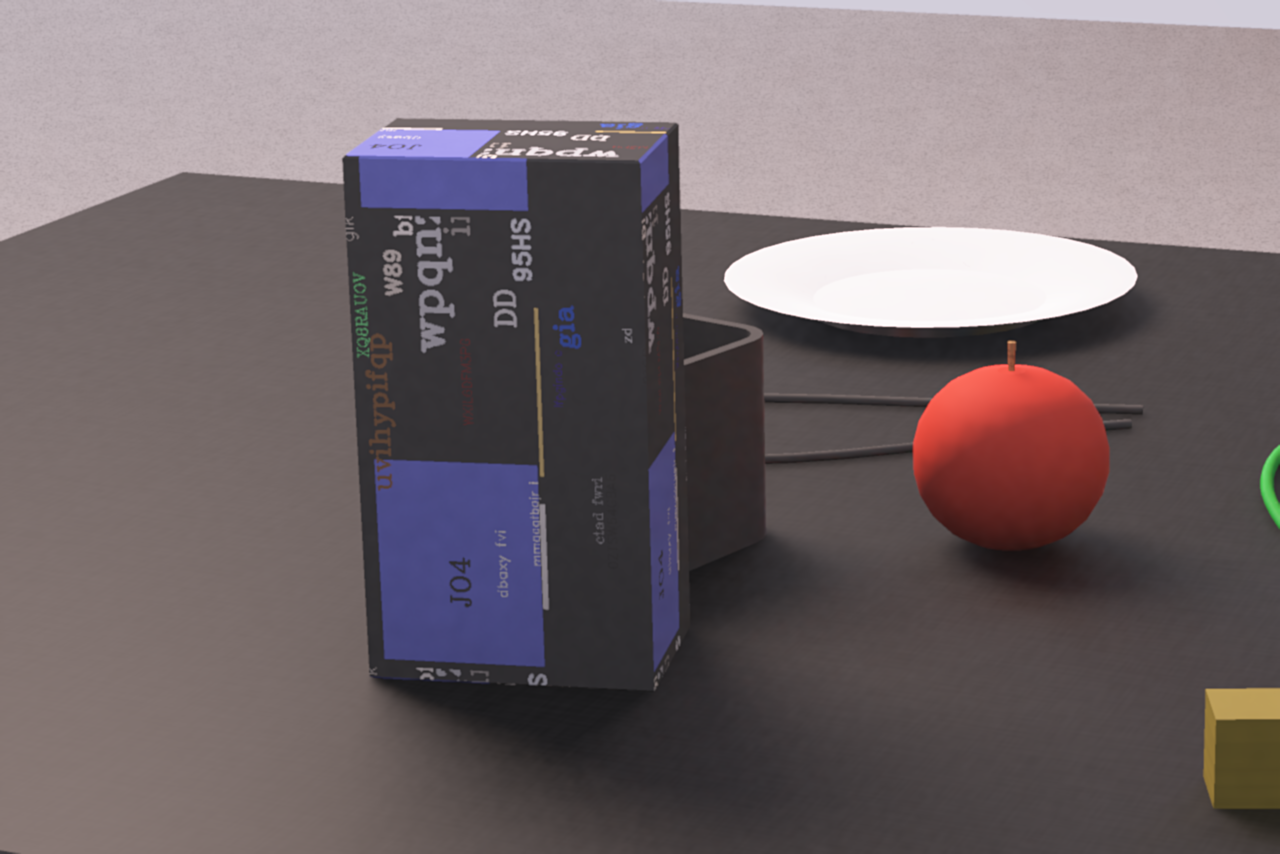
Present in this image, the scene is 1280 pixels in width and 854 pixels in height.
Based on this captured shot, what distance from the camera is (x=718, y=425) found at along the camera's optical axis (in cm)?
113.3

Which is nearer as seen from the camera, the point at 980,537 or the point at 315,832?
the point at 315,832

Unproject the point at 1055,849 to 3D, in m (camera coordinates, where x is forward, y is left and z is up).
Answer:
(0.901, -0.114, -0.116)

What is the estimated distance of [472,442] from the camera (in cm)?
101.1

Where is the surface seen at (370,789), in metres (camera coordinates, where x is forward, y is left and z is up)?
(0.954, 0.079, -0.106)

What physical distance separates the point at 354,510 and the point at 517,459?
212 mm

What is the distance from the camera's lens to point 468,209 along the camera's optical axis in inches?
38.97

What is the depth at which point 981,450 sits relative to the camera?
1.11 metres

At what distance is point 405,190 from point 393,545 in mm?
114

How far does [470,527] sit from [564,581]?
3.4cm

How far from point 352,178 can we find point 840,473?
1.007 ft

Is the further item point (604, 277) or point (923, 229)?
point (923, 229)

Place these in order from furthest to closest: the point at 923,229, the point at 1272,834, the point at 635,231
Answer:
the point at 923,229 > the point at 635,231 > the point at 1272,834

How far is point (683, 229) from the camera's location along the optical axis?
5.359ft

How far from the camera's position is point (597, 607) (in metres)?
1.02

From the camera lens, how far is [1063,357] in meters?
1.39

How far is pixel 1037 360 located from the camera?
4.536 feet
